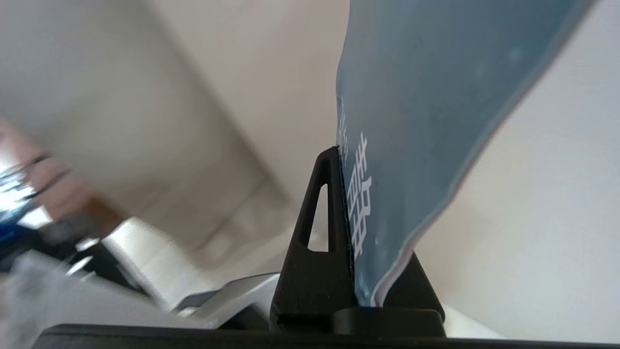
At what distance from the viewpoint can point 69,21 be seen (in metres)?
0.564

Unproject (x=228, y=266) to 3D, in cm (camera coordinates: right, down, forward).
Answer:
(-27.7, 30.7, 104.2)

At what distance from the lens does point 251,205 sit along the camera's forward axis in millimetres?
1122

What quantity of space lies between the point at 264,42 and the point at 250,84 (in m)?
0.088

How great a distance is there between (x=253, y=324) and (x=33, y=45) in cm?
68.4

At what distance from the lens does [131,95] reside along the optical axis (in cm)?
69.5

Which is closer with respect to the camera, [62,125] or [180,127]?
[62,125]

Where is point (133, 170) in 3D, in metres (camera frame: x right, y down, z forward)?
(-0.444, -0.012, 0.775)

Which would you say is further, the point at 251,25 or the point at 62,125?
the point at 62,125

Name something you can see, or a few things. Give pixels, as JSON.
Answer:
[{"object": "blue card", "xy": [426, 120]}]

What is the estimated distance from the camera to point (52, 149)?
24.73 inches

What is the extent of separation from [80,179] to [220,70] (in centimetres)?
52.2

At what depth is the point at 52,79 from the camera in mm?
582

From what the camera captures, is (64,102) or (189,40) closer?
(189,40)

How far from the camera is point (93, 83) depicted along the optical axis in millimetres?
631

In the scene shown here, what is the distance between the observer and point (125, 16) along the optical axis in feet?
2.043

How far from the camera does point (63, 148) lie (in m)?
0.642

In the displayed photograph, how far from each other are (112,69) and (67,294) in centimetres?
51.7
